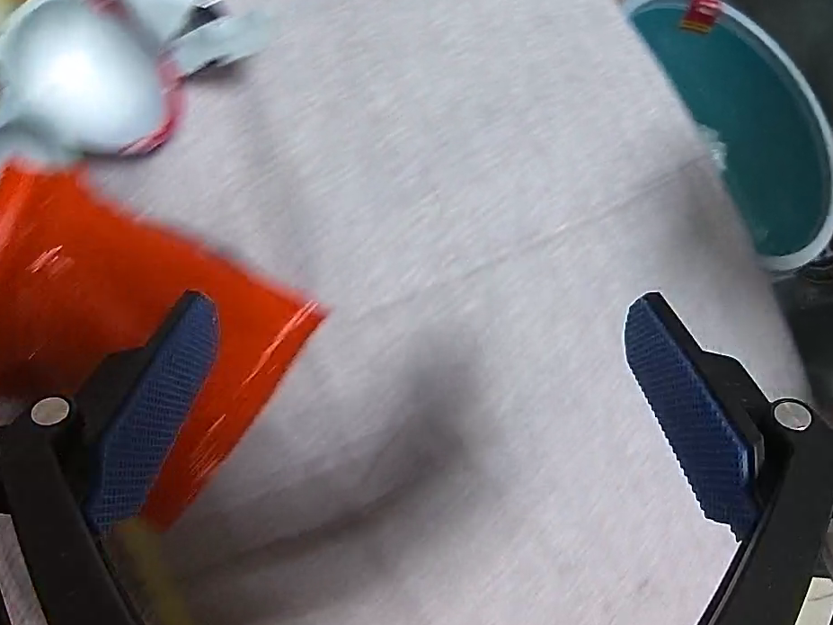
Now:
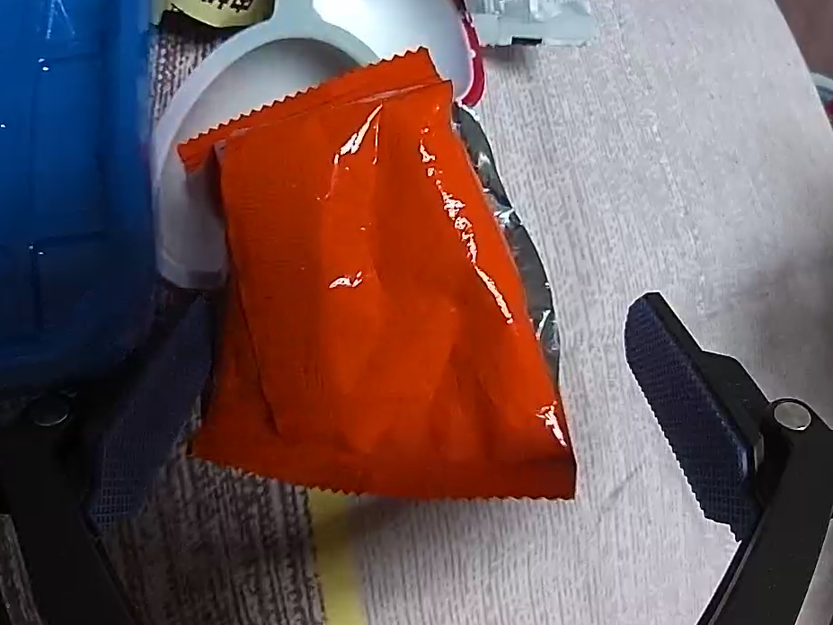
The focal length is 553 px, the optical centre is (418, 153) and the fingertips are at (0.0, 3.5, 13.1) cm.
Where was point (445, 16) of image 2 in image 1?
[141, 62]
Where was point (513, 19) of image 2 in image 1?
[199, 46]
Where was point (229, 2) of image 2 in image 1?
out of view
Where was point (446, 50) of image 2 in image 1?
[144, 93]
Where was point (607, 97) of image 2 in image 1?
[328, 85]
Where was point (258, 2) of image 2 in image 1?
out of view
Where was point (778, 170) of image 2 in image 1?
[557, 107]
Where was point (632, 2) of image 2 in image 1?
out of view
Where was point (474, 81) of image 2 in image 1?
[169, 117]
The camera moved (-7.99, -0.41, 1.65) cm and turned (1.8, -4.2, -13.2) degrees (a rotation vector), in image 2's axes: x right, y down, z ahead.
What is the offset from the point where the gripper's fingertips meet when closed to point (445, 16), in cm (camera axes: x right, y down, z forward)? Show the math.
Same point in image 1: (141, 62)
Lens distortion: too large to triangulate
Depth ≈ 15.9 cm
Right of the camera = (x − centre x) × depth / focal length = (445 − 418) × 15.9 / 553 = 0.8 cm
Down from the camera = (y − centre y) × depth / focal length = (16 − 153) × 15.9 / 553 = -3.9 cm
From the fingertips = (right, down, depth) − fingertips = (0.8, -3.9, 15.9) − (0.0, 3.5, 13.1) = (0.8, -7.4, 2.8) cm
Between the fingers? no
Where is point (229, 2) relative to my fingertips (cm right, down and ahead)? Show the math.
Same point in image 1: out of view, so can't triangulate
Depth ≈ 13.8 cm
Right of the camera ≈ -5.1 cm
Down from the camera ≈ -4.0 cm
From the fingertips = (right, down, depth) − fingertips = (-5.1, -4.0, 13.8) − (0.0, 3.5, 13.1) = (-5.1, -7.5, 0.7) cm
Between the fingers? no
